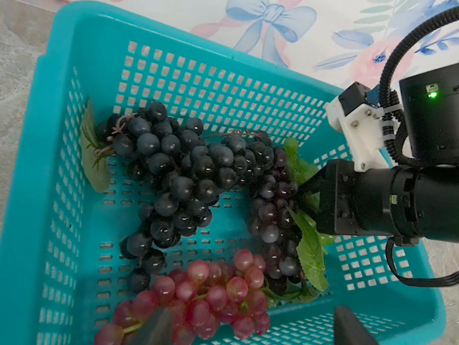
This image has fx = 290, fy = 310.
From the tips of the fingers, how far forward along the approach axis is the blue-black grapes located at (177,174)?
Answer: about 0.138 m
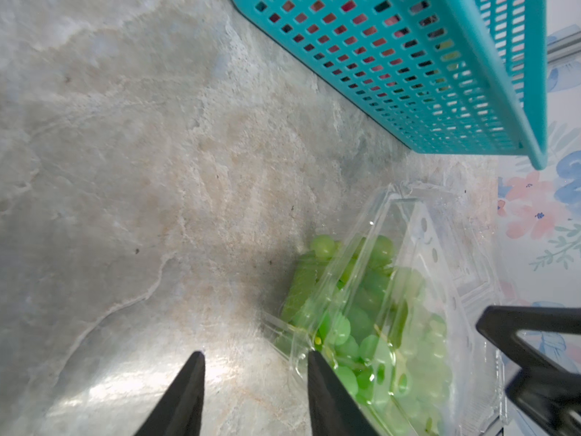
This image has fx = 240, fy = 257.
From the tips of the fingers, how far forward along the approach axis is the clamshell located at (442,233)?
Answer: about 0.245 m
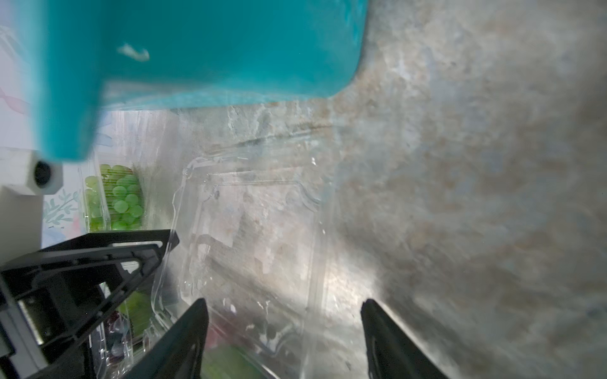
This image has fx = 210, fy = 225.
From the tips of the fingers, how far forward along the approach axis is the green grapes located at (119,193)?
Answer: about 0.256 m
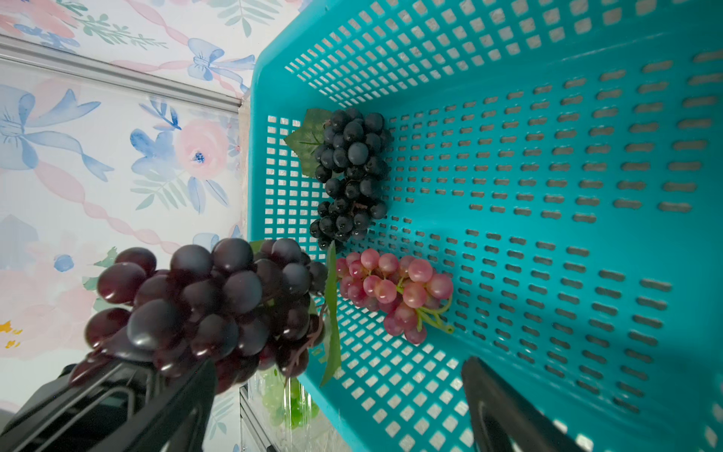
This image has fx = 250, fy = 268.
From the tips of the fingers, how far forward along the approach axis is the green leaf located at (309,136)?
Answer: about 0.235 m
